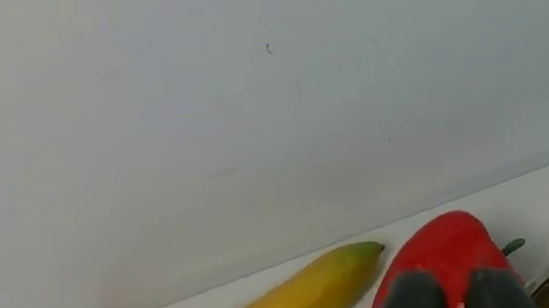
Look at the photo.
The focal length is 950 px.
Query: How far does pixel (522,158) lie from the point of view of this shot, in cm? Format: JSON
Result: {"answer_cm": 62.2}
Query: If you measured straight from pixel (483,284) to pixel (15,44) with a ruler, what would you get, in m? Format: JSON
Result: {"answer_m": 0.410}
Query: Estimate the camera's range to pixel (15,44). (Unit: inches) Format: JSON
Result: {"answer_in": 19.1}
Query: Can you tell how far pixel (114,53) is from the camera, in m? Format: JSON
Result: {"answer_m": 0.500}
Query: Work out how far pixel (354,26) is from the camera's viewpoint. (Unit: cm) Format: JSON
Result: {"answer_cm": 51.9}
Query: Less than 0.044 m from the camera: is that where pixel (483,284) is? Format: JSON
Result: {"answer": false}
